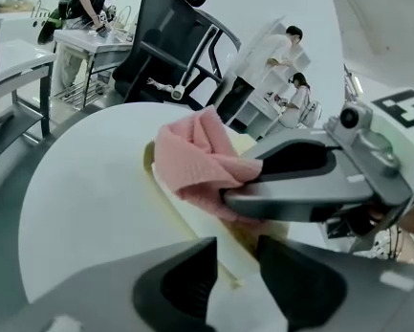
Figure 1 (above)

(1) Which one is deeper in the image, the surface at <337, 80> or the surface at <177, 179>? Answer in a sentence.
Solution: From the camera's viewpoint, the farther of the surface at <177, 179> and the surface at <337, 80> is the surface at <337, 80>.
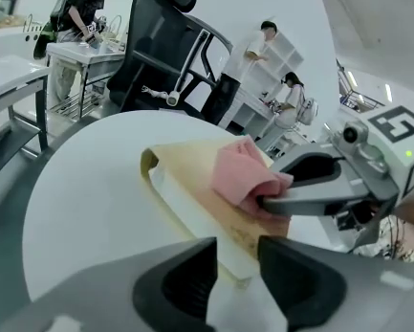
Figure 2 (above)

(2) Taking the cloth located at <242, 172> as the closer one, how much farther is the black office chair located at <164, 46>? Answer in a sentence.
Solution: Measured from the camera, the black office chair located at <164, 46> sits behind the cloth located at <242, 172> by 29.1 inches.
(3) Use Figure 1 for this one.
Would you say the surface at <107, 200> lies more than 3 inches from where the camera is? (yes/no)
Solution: Yes
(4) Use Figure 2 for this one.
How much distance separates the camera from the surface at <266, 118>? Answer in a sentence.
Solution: The camera is separated from the surface at <266, 118> by 91.3 inches.
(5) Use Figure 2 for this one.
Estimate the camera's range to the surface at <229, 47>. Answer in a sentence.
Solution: The camera sees the surface at <229, 47> at a depth of 43.5 inches.
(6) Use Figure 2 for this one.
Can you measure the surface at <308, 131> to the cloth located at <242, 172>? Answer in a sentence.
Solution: The distance of the surface at <308, 131> from the cloth located at <242, 172> is about 156.4 inches.
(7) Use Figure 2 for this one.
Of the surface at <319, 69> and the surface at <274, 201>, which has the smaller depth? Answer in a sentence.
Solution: Comparing the surface at <319, 69> and the surface at <274, 201>, the smaller distance from the camera belongs to the surface at <274, 201>.
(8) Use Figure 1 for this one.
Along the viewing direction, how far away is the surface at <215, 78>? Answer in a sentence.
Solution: Relative to the camera, the surface at <215, 78> sits at a depth of 39.0 inches.
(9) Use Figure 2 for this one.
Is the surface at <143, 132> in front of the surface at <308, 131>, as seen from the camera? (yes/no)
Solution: Yes
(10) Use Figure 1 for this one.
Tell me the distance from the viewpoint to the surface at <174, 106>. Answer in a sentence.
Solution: The estimated depth of the surface at <174, 106> from the camera is 12.0 inches.
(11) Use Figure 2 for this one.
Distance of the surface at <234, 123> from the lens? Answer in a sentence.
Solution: The range from the camera to the surface at <234, 123> is 116.4 inches.
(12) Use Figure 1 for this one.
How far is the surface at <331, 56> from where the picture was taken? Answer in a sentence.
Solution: Relative to the camera, the surface at <331, 56> sits at a depth of 68.5 inches.
